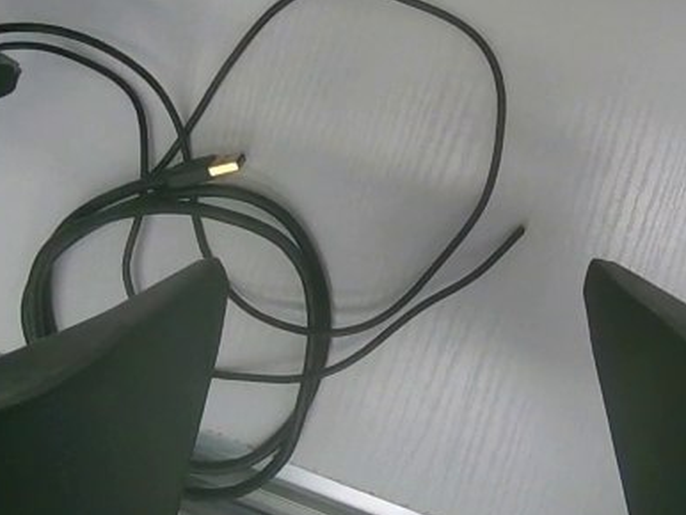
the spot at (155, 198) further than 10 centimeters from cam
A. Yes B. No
A
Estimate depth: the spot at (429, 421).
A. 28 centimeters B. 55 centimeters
A
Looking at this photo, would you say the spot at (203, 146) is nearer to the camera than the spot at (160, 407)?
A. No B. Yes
A
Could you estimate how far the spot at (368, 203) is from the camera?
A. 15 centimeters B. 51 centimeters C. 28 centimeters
C
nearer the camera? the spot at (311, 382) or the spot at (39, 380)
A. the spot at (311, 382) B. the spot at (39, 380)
B
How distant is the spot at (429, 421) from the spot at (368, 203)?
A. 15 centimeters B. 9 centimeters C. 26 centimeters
B
